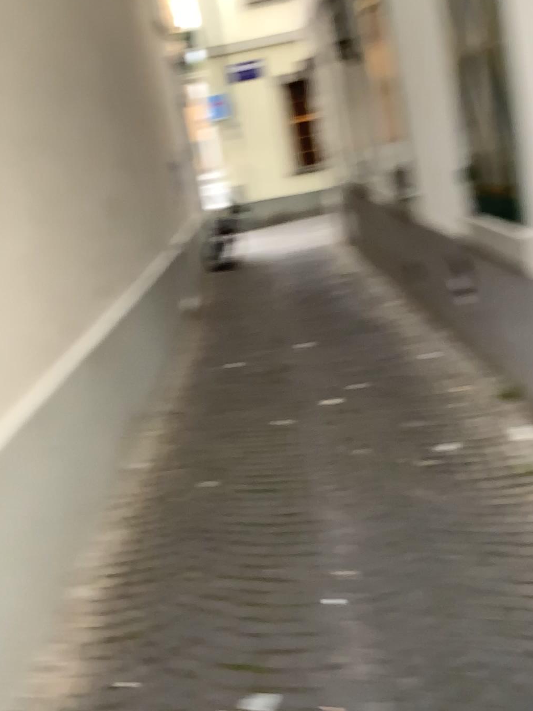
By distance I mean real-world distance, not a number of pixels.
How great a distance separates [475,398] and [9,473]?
2567 millimetres

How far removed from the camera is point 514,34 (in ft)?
11.4

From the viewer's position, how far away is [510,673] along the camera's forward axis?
2218mm

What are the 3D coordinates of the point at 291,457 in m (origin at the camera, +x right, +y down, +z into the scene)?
(0.12, 0.51, 4.20)

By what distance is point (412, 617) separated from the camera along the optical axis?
2.60 meters

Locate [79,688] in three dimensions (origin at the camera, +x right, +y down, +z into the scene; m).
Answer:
(-0.55, 0.99, 2.51)

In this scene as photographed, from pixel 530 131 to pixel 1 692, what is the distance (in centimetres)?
295

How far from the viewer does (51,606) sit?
2884 millimetres

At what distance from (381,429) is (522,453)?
876mm

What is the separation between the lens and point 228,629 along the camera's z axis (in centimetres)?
274

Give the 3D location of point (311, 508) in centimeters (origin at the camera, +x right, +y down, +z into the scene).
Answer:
(19, 65, 358)

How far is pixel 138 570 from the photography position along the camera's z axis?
3.23 meters

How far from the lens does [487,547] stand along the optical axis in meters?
2.89

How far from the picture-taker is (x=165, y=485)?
410 cm

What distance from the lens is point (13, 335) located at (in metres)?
3.14
